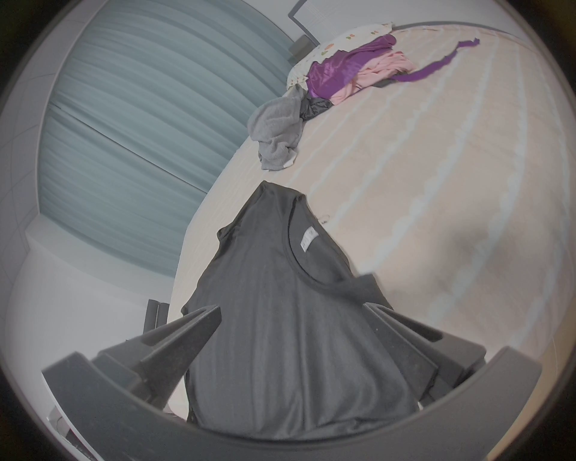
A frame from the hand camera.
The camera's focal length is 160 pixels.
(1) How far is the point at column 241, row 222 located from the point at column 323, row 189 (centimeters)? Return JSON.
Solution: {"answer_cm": 21.0}
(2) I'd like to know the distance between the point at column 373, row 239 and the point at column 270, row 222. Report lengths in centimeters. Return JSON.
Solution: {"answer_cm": 18.7}
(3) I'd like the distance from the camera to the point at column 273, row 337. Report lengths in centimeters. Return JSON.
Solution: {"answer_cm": 18.3}
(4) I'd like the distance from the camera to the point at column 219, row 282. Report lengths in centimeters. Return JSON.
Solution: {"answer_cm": 35.2}
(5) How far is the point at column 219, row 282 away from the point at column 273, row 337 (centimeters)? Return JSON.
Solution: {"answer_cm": 22.5}
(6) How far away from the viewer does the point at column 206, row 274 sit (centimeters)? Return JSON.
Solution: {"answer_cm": 41.5}
